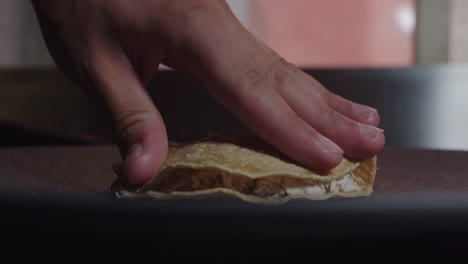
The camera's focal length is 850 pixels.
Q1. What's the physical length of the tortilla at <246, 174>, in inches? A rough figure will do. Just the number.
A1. 5

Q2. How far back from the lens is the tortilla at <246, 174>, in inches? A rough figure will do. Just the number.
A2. 16

